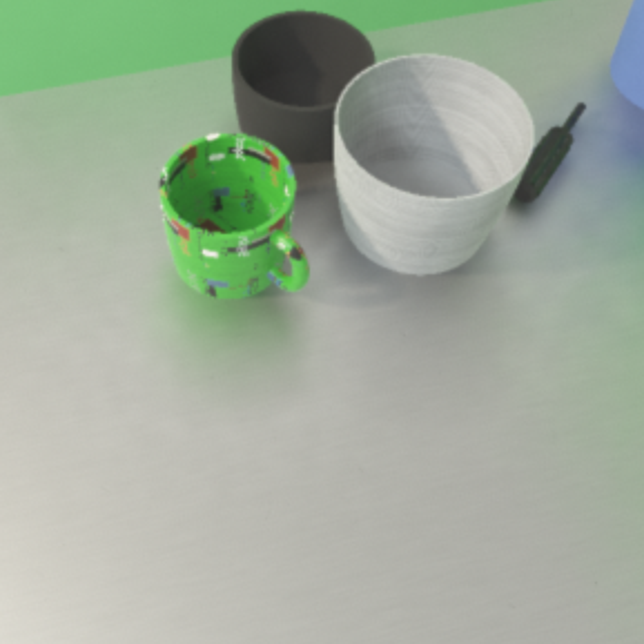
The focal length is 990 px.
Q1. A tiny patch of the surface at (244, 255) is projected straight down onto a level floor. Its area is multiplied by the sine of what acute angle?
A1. 2°

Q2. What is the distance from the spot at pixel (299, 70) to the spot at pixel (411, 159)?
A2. 5 inches

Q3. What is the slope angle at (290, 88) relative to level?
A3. 0°

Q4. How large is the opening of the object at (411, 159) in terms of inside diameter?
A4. 5 inches

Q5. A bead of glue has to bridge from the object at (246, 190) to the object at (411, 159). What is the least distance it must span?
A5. 1 inch

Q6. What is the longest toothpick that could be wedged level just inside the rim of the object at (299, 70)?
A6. 4 inches

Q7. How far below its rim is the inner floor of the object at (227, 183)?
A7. 3 inches

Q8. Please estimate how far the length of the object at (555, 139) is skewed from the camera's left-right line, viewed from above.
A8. 58°

